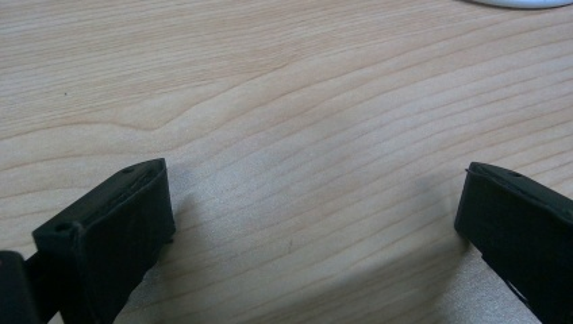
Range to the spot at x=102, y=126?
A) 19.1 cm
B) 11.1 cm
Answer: B)
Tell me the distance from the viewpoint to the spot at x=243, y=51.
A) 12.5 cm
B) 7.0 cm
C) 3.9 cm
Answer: A)
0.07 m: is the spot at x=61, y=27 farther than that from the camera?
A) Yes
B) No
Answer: A)
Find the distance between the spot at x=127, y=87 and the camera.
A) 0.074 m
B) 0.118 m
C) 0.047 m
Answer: B)
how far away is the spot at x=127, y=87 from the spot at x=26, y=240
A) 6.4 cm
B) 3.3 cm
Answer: A)
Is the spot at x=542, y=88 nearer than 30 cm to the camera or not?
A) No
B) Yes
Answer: B)
